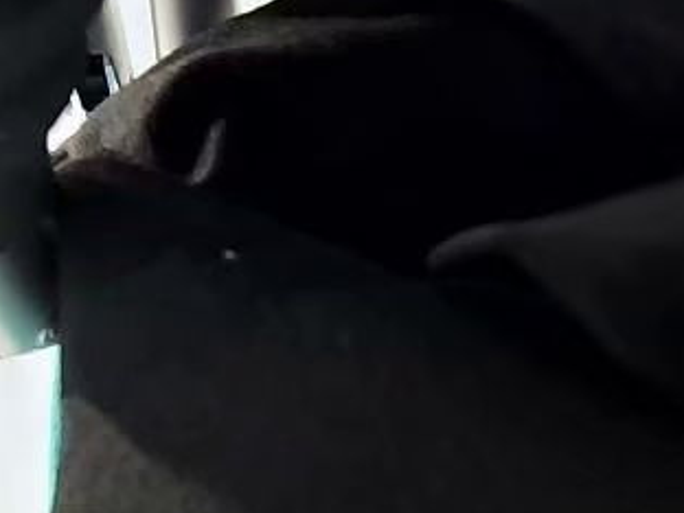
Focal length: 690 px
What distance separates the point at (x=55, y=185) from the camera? 7.9 centimeters.
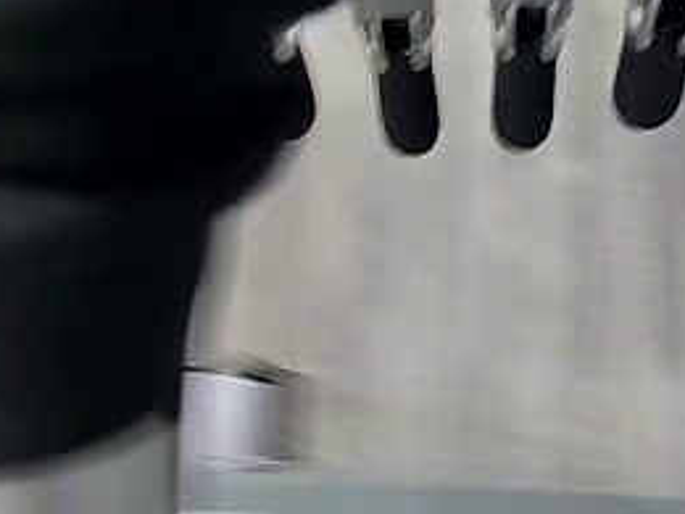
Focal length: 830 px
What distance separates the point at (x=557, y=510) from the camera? 33.7 centimeters.
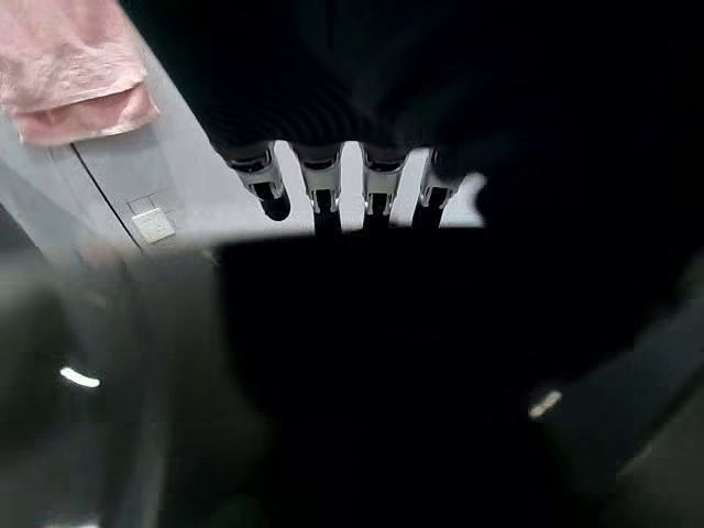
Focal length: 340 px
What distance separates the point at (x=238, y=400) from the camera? 14.0 centimeters.
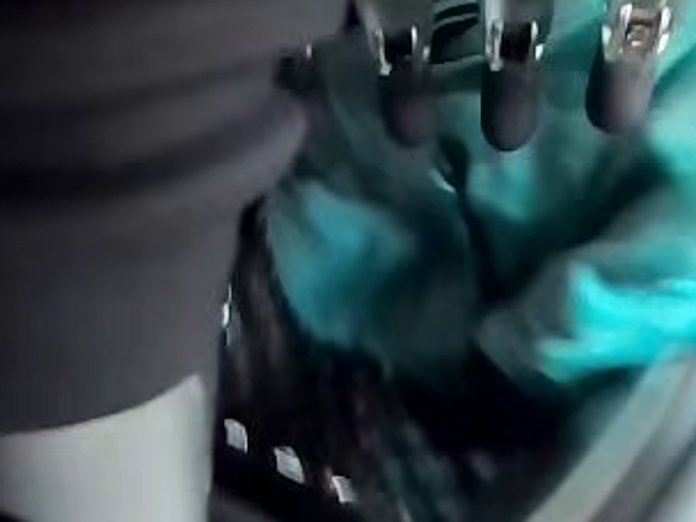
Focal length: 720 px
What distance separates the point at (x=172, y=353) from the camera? 6.6 centimeters.
